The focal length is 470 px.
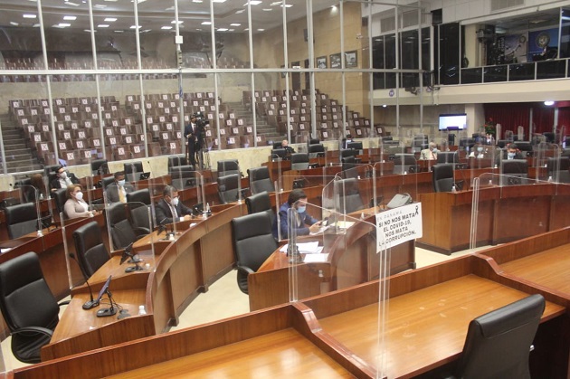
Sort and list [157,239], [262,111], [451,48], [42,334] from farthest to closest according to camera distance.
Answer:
1. [451,48]
2. [262,111]
3. [157,239]
4. [42,334]

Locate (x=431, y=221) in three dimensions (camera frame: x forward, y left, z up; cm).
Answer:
(597, -185, -40)

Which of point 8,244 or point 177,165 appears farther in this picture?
point 177,165

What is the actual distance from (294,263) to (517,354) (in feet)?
4.35

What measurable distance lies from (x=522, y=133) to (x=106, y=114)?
423 inches

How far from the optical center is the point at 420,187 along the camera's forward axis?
7430mm

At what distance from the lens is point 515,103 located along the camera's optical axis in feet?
46.0

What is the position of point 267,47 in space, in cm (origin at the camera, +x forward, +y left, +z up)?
(1216, 45, 366)

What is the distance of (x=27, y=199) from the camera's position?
704 centimetres

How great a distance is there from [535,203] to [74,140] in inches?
339

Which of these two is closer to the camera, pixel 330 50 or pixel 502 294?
pixel 502 294

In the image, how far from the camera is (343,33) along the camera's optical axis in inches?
521

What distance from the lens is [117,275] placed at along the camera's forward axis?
346 cm

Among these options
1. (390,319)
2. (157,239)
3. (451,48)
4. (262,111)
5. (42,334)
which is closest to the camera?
(390,319)

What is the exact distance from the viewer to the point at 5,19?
370 inches

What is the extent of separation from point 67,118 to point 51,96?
22.0 inches

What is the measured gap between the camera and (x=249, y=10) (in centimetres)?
1164

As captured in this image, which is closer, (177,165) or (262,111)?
(177,165)

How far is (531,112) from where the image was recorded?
13.8 m

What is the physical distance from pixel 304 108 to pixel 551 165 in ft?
21.9

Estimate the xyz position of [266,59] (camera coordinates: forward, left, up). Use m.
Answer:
(12.10, 0.48, 3.34)

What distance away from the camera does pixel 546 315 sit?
247 cm

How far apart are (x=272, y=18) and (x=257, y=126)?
2.84 m
